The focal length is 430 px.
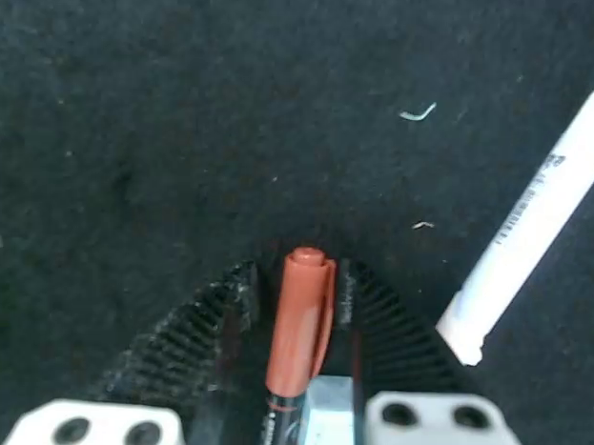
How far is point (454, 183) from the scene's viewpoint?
115 mm

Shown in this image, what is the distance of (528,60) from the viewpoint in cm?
10.6

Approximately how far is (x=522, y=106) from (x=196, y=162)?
3.30 inches

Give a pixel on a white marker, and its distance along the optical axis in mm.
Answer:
(528, 232), 116 mm

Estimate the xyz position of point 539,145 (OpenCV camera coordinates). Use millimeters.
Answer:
(63, -20, 113)

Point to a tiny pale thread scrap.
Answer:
(416, 117)

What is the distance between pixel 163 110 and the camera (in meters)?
0.107

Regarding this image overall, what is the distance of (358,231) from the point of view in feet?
0.389

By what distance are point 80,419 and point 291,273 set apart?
5.5 centimetres

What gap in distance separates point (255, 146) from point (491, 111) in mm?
60

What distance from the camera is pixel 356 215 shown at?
0.384ft

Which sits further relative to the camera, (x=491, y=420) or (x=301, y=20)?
(x=301, y=20)

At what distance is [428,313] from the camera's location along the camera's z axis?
12.8 centimetres

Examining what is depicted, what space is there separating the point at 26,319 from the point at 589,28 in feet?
0.545

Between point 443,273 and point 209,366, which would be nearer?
point 209,366

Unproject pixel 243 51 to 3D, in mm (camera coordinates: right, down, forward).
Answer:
(-13, -41, 104)

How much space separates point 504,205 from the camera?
0.118m

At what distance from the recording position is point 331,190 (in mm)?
115
